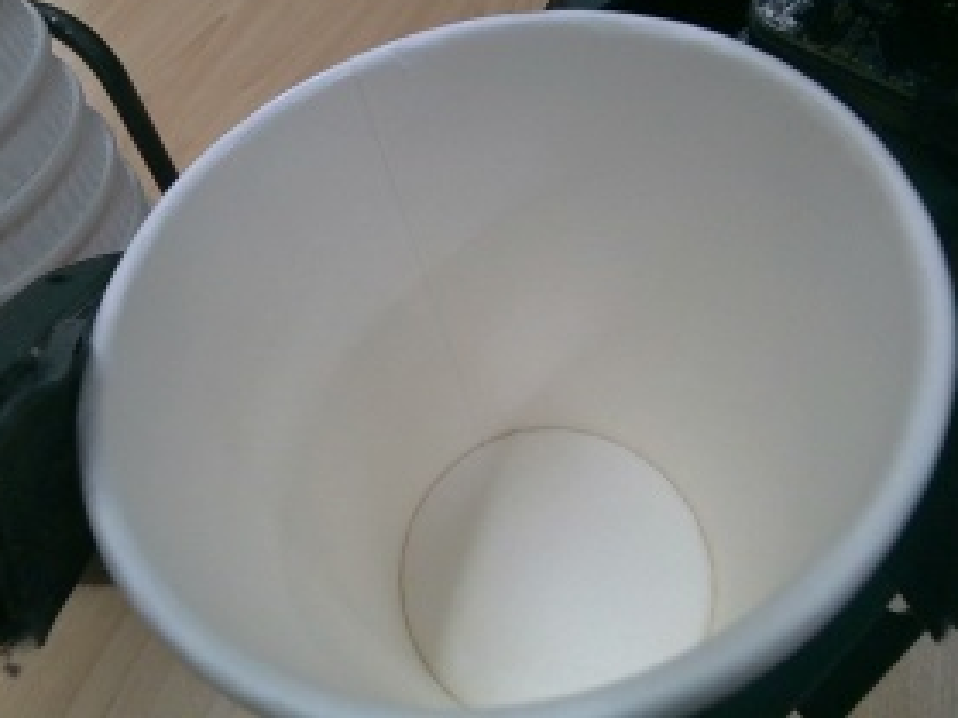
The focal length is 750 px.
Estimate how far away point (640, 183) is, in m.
0.087
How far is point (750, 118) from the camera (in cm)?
7.5
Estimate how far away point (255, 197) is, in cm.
8.6
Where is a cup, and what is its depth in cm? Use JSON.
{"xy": [520, 383], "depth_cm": 11.7}
